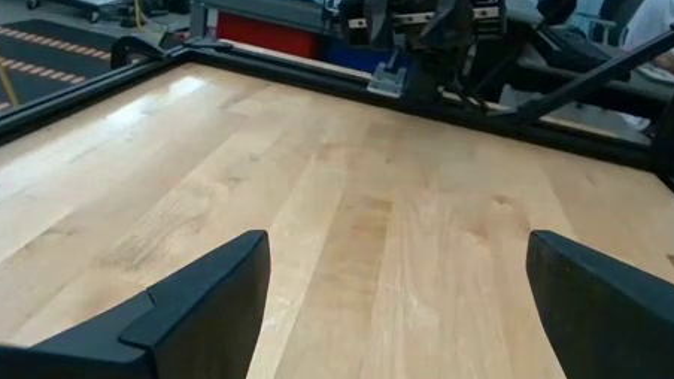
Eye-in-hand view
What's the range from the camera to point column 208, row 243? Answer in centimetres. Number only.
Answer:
36.5
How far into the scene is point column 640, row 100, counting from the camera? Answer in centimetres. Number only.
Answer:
93.1
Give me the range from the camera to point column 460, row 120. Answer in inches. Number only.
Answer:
28.3
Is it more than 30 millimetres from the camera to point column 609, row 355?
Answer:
yes
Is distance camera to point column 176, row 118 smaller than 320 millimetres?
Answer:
no
